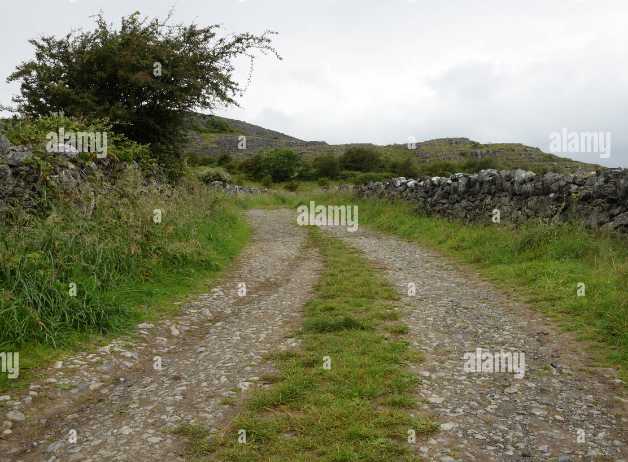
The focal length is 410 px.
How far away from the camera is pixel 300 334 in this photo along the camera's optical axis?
16.9 feet

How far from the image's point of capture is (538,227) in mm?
8787

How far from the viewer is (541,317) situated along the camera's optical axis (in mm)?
5611

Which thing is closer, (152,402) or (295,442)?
(295,442)

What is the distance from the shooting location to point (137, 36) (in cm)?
1231

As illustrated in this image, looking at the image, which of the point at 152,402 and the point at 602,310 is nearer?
the point at 152,402

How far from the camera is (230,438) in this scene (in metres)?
3.02

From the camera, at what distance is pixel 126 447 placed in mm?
3002

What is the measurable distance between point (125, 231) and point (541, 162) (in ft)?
222

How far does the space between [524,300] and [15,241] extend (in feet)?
23.6

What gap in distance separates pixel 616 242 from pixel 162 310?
26.1ft

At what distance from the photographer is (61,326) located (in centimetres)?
482

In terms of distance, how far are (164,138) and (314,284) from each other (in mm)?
9039

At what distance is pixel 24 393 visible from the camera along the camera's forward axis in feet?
12.4

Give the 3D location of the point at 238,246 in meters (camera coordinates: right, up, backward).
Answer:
(-2.08, -0.44, -11.48)

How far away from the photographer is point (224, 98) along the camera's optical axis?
46.3 ft

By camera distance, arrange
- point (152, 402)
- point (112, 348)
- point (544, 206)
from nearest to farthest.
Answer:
1. point (152, 402)
2. point (112, 348)
3. point (544, 206)

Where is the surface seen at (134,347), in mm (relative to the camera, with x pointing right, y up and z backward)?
(-2138, -1389, -4985)

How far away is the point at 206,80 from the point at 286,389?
12.2 m

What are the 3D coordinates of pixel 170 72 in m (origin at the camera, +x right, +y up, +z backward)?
(-4.22, 4.67, -12.48)

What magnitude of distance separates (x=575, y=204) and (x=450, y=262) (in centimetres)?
289

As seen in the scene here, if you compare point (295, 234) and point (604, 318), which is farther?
point (295, 234)

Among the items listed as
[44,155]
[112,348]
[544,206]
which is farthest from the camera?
[544,206]
